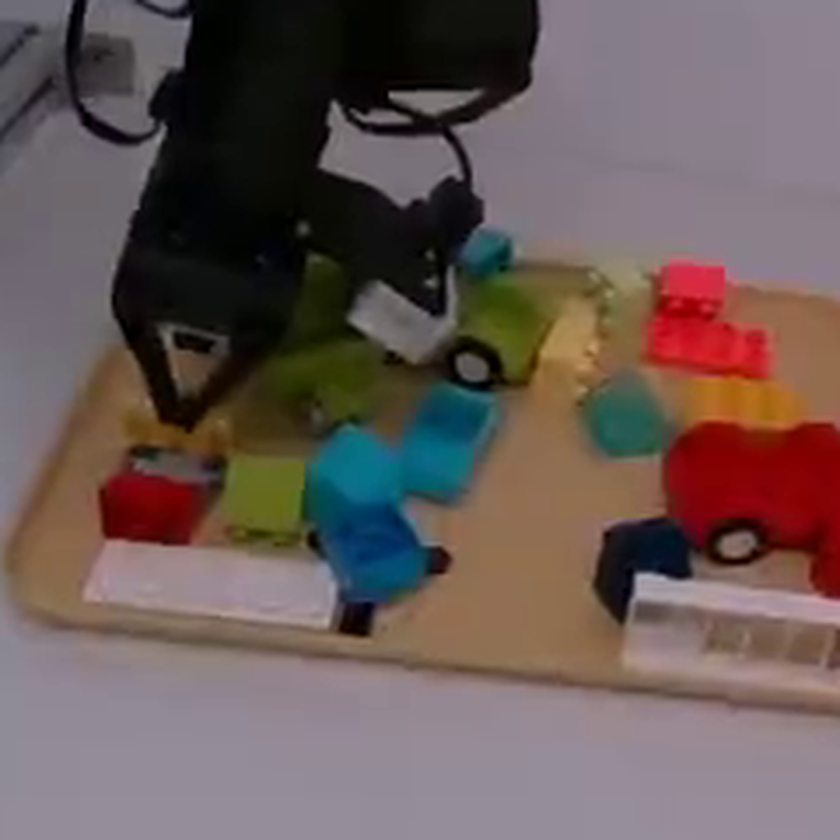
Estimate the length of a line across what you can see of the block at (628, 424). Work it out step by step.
Physical size: about 4.0 cm
Edge pixels: (603, 386), (650, 456)
Size in the image = sqrt((650 - 603)^2 + (456 - 386)^2) = 84 px
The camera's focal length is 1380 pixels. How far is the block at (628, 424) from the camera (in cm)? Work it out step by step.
Depth = focal length * physical size / size in the image = 1380 * 4.0 / 84 = 65.7 cm
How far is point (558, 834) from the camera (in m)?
0.484
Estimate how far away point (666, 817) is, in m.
0.494
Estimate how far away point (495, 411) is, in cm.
62.8
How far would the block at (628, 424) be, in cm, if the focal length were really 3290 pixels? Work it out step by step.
Depth = focal length * physical size / size in the image = 3290 * 4.0 / 84 = 156.7 cm
